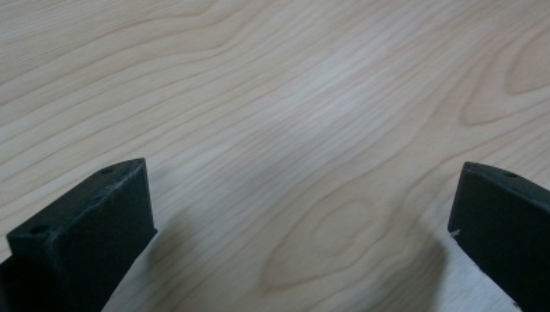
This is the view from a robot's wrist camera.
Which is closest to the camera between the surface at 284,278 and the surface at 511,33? The surface at 284,278 is the nearer one.
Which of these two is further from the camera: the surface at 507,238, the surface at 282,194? The surface at 282,194 is further away.
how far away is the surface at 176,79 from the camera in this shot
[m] It's 0.133 metres away.
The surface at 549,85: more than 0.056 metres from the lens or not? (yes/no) yes
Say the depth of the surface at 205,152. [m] It's 0.115 metres away.
